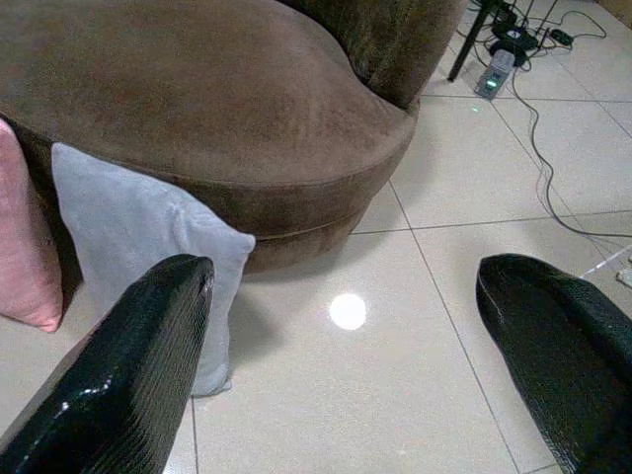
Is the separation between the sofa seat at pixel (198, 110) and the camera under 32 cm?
no
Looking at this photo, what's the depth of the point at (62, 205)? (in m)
0.512 m
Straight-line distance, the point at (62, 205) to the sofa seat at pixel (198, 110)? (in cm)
21.8 cm
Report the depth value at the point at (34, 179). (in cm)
65.9 cm
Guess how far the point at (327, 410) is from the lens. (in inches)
30.5 in
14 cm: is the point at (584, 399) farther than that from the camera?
no
